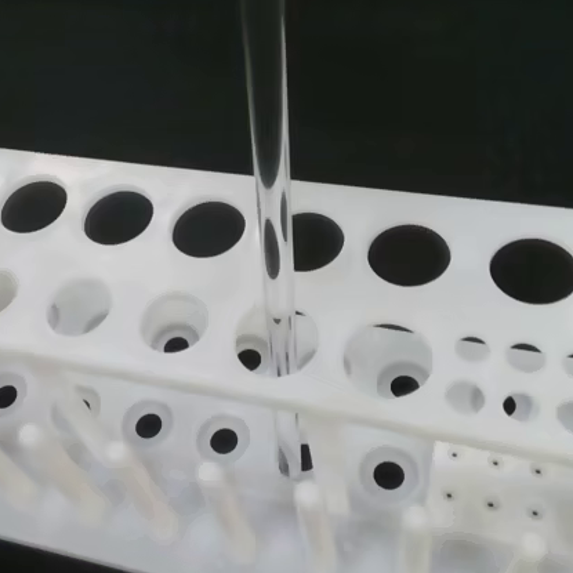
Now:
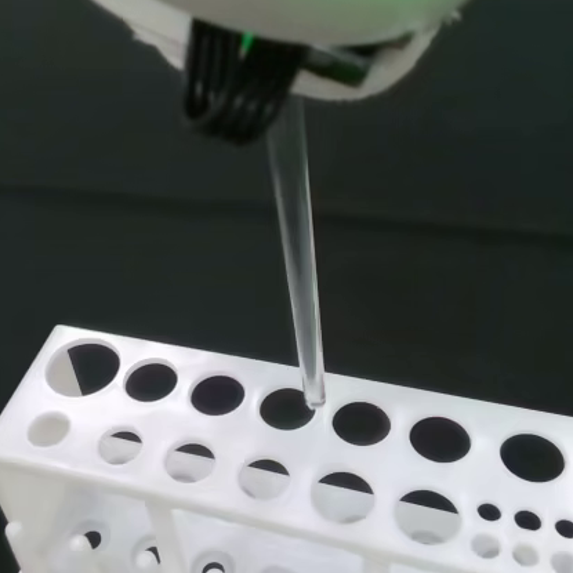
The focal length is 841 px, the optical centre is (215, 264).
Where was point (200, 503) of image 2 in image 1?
[91, 362]
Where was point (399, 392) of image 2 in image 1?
[355, 196]
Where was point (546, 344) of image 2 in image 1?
[560, 117]
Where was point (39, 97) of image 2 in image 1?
out of view
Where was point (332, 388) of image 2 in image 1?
[267, 198]
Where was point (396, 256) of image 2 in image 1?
[376, 22]
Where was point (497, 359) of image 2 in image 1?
[499, 142]
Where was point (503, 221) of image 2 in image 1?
out of view
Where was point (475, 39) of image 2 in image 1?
out of view
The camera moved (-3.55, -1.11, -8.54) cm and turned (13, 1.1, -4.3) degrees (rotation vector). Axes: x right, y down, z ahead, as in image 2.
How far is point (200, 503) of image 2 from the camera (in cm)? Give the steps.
Same point in image 1: (91, 362)
Lens distortion: small
Without the rotation = (91, 362) rotated by (-13, -1.1, 4.3) degrees = (52, 554)
Shift in x = 52 − 200 = -148 px
Pixels from centre = 52 − 215 = -163 px
Depth = (focal length × move right − pixels from centre × move ahead) / shift = (841 × (-3.55) − (-163) × (-8.54)) / (-148) = (-2985.55 − 1392.02) / (-148) = -4377.57 / (-148) = 29.6 cm
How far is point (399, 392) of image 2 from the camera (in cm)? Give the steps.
Same point in image 1: (355, 196)
Lens distortion: small
Without the rotation = (355, 196) rotated by (-13, -1.1, 4.3) degrees = (337, 398)
Shift in x = 337 − 399 = -62 px
Pixels from centre = 337 − 215 = 122 px
Depth = (focal length × move right − pixels from centre × move ahead) / shift = (841 × (-3.55) − 122 × (-8.54)) / (-62) = (-2985.55 − (-1041.88)) / (-62) = -1943.67 / (-62) = 31.3 cm
